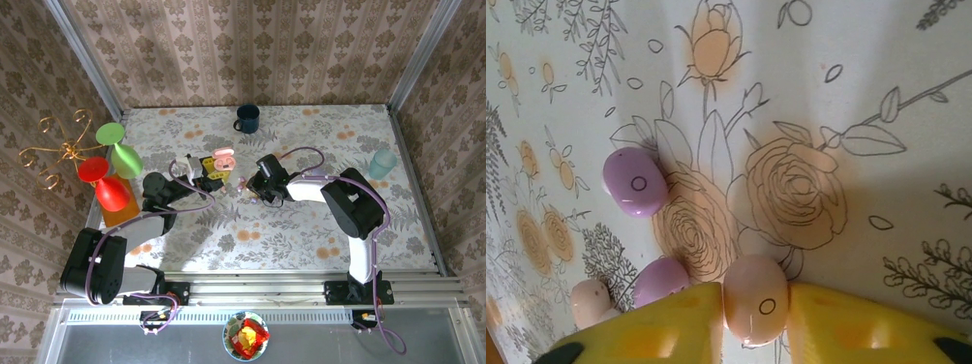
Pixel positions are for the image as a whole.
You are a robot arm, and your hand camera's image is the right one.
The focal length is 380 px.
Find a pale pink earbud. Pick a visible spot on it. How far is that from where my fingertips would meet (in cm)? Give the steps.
Where the fingertips would meet: at (758, 300), depth ~ 9.3 cm
Pale pink earbud: at (755, 296), depth ~ 8.4 cm
Ahead = object depth - fingertip depth = 8.4 - 9.3 = -0.9 cm
Right of the fingertips ~ -0.1 cm
Down from the fingertips ~ -0.5 cm
Distance = sqrt(ahead**2 + right**2 + down**2) = sqrt((-0.9)**2 + (-0.1)**2 + (-0.5)**2) = 1.0 cm
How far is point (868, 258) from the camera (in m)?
0.077
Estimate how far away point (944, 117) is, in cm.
6.1
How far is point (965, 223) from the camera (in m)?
0.063
